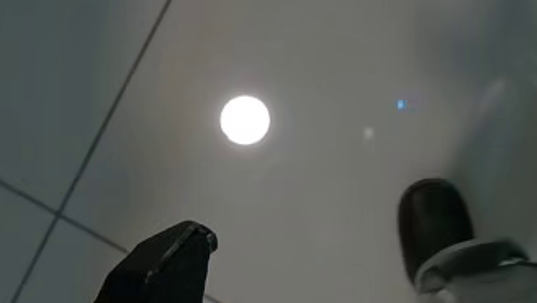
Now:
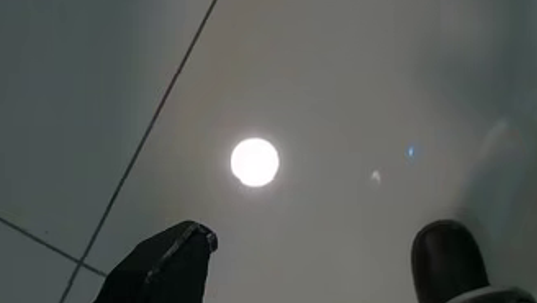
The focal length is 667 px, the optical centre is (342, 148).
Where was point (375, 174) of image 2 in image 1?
[368, 131]
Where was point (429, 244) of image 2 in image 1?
[416, 203]
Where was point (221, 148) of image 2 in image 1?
[209, 106]
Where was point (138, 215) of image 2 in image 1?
[120, 169]
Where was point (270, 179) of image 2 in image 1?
[261, 137]
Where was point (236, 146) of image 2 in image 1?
[225, 104]
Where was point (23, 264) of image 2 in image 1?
[2, 217]
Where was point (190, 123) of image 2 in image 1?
[174, 75]
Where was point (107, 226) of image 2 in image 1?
[88, 180]
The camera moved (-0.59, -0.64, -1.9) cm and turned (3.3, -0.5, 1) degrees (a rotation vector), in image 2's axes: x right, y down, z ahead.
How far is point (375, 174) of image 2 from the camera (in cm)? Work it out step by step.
Match in image 1: (368, 131)
Lens distortion: small
Without the rotation = (368, 131) rotated by (-3.3, 0.5, -1) degrees = (374, 169)
Disparity in y = 169 - 174 = -5 px, too small to triangulate
Depth: about 68.3 cm
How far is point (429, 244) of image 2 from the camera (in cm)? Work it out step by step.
Match in image 1: (416, 203)
Lens distortion: small
Without the rotation = (416, 203) rotated by (-3.3, 0.5, -1) degrees = (424, 241)
Disparity in x = 424 - 429 = -5 px, too small to triangulate
Depth: about 66.7 cm
